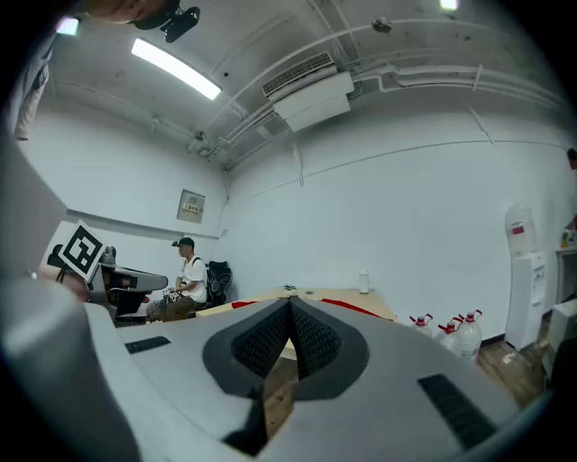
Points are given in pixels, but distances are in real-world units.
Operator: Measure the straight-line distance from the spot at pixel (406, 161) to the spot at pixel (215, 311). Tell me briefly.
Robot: I'd say 208.9 centimetres.
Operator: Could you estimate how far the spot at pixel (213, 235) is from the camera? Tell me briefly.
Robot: Around 238.1 centimetres.
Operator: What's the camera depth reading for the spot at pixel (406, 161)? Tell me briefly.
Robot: About 110.0 centimetres from the camera.
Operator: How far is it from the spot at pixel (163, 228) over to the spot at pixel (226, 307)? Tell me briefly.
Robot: My estimate is 187.7 centimetres.
